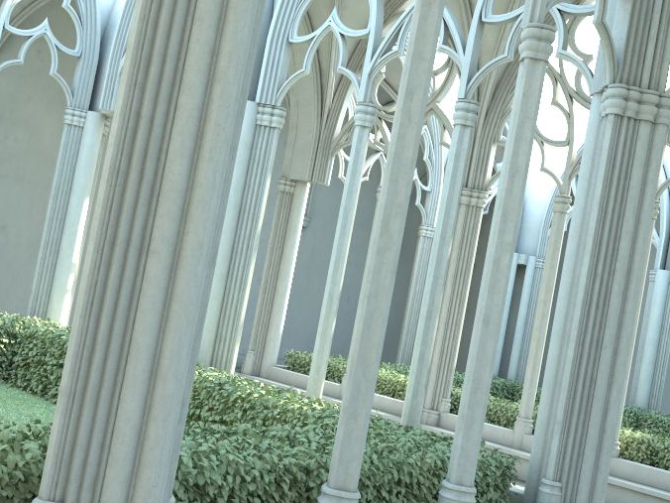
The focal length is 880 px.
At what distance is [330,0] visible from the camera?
15.2 meters

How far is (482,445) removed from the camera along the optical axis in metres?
7.37

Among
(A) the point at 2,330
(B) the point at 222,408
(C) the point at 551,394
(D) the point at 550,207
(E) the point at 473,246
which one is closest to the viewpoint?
(C) the point at 551,394

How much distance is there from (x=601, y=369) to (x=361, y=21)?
33.0 feet

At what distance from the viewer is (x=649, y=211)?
24.0ft

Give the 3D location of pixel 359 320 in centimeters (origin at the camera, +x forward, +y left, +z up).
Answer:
(520, -14, -41)

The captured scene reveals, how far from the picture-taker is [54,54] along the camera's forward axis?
41.6 ft

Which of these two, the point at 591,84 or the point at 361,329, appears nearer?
the point at 361,329

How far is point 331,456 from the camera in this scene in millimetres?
5656

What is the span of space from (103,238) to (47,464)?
1.00 meters

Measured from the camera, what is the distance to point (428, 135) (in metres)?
19.6

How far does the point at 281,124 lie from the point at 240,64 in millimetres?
6587

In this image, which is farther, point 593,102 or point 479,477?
point 593,102

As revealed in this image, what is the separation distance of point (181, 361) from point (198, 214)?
25.4 inches

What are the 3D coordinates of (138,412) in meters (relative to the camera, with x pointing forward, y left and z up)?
(3.76, 0.85, -0.70)

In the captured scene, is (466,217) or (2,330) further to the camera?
(466,217)

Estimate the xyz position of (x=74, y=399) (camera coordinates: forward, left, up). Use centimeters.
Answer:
(373, 112, -64)

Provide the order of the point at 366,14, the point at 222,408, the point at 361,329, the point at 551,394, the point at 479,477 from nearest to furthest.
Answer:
the point at 361,329 < the point at 479,477 < the point at 551,394 < the point at 222,408 < the point at 366,14

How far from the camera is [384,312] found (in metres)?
5.20

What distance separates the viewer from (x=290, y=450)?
5737 mm

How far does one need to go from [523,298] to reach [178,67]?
19.3 m

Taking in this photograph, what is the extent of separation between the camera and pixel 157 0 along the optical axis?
12.6 feet

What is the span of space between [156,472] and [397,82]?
17004 mm
